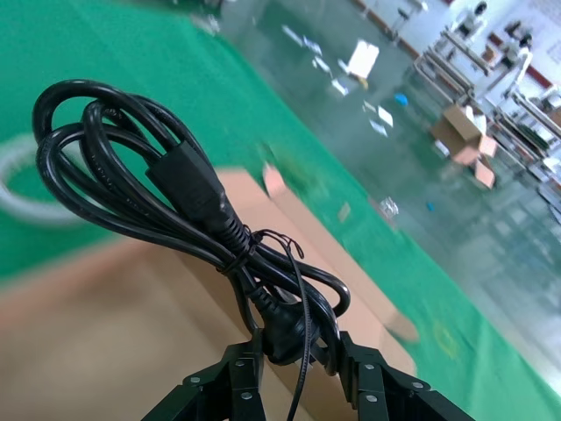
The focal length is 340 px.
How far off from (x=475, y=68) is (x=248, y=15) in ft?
15.512

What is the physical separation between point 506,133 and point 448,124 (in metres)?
3.055

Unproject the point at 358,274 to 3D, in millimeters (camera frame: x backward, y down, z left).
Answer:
(-487, 87, -108)

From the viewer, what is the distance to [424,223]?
2.838m

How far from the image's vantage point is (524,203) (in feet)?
16.530

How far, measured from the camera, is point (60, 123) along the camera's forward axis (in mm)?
368

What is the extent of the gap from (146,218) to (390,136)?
3.832 meters

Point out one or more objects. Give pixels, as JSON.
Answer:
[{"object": "coiled black power cord", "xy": [188, 206]}]

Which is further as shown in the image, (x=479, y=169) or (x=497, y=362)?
(x=479, y=169)

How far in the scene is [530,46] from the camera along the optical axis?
583.7 centimetres

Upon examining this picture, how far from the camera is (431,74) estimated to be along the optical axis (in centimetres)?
638.1

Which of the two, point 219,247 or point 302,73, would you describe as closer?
point 219,247

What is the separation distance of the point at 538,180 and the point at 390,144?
14.663 ft

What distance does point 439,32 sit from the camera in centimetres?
626.2

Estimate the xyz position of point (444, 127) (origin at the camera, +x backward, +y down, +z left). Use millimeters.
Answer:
(-4012, -1000, -1908)

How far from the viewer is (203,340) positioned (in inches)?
11.93

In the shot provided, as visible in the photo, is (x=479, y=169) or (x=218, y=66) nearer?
(x=218, y=66)

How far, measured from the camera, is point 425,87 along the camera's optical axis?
594.6 centimetres
